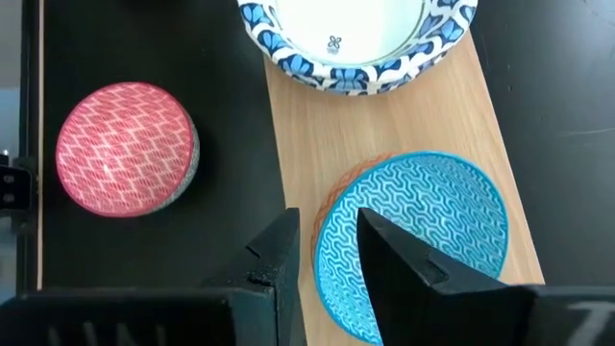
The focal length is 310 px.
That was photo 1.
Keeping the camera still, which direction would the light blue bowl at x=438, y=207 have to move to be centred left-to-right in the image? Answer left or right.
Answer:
left
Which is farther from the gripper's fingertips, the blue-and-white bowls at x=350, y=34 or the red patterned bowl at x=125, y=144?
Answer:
the red patterned bowl
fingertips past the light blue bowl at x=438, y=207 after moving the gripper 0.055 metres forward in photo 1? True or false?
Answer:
false
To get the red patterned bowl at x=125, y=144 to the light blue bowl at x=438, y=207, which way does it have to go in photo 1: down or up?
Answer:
down
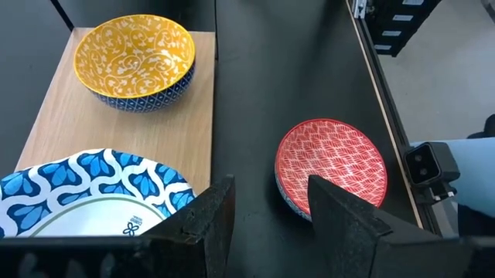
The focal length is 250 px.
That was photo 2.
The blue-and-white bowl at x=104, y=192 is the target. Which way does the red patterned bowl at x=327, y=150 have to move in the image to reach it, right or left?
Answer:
left
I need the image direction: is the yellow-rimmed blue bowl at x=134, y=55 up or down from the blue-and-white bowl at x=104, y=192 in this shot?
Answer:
up
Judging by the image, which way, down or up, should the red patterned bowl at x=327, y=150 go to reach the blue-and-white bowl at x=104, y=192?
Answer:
down
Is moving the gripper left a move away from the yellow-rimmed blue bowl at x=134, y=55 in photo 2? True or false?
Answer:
false
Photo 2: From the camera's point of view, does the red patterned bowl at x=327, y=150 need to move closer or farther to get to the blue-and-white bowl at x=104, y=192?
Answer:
closer
